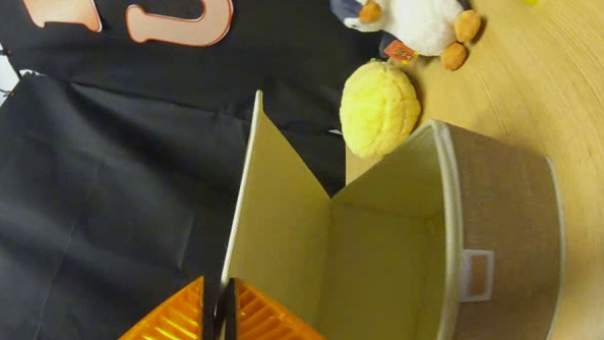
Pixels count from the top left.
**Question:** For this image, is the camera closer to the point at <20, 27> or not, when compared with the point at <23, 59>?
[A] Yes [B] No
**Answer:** A

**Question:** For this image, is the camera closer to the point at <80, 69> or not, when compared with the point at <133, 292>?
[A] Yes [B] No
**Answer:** B

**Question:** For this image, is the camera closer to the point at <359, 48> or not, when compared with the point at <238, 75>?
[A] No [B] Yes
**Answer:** B

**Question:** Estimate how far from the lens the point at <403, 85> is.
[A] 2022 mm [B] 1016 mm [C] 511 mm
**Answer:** C

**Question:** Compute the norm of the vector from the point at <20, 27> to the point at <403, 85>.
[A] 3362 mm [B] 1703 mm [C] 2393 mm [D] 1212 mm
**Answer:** D

